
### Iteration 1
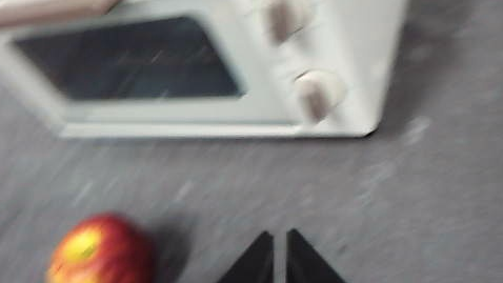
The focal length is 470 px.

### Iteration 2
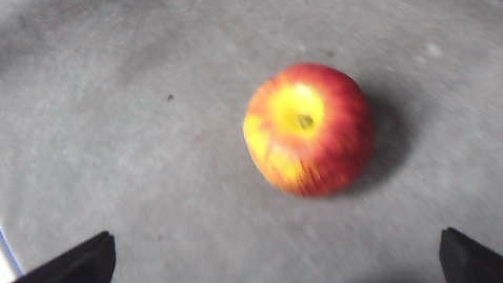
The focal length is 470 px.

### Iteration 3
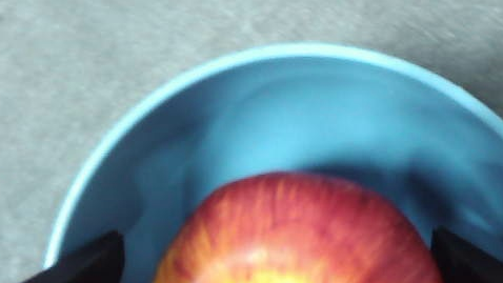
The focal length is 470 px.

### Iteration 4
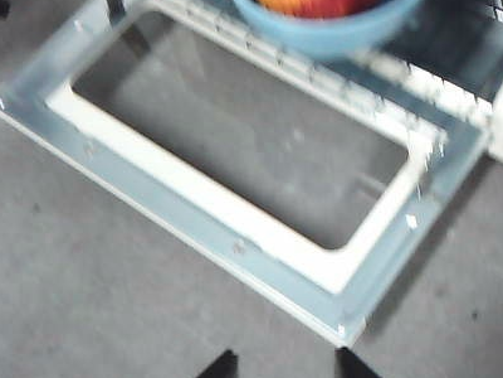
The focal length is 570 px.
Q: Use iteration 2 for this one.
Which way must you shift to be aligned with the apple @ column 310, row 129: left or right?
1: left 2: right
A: 2
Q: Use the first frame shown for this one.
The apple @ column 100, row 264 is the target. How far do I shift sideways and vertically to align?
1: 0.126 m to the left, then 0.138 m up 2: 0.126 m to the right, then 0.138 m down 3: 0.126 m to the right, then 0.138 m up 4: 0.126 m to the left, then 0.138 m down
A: 4
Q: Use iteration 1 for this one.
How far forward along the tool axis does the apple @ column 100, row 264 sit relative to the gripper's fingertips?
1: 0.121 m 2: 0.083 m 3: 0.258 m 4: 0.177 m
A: 4
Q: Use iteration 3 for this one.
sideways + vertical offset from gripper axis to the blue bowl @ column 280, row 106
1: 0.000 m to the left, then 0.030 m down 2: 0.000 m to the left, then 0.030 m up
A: 2
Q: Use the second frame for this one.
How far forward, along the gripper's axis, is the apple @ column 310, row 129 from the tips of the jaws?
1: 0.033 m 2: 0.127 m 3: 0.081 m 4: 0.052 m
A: 2
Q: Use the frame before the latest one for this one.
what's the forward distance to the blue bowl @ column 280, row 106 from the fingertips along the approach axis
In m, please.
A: 0.024 m.
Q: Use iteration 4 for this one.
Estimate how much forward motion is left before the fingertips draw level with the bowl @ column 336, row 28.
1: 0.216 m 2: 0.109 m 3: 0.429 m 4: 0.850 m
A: 1
